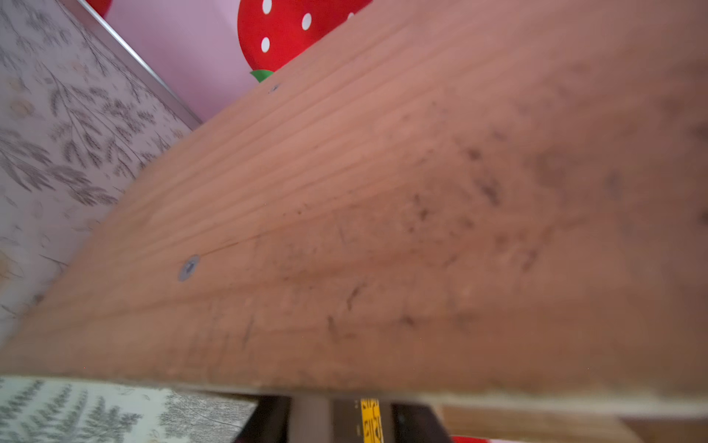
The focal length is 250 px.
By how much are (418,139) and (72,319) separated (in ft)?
0.637

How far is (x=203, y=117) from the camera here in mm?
371

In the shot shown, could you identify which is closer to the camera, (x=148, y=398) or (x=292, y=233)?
(x=292, y=233)

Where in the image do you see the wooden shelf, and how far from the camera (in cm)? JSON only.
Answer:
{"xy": [382, 230], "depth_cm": 5.7}

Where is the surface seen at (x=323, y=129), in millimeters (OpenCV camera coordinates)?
(-8, -39, 100)

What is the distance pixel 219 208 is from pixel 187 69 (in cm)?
31.9

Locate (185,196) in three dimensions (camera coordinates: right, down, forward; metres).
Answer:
(-0.091, -0.020, 0.143)

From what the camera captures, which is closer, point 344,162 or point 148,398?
point 344,162

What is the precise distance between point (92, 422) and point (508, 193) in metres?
0.323

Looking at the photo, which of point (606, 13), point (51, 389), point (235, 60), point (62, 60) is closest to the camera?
point (606, 13)

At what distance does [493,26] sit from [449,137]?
4.6cm

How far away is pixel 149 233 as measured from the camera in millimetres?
143

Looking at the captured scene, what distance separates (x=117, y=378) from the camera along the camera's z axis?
0.083m

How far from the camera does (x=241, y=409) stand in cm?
31.7

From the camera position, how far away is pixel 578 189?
0.041 metres

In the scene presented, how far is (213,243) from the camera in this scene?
0.096m

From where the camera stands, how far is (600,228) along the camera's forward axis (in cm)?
3.7

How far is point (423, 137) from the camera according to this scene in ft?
0.218
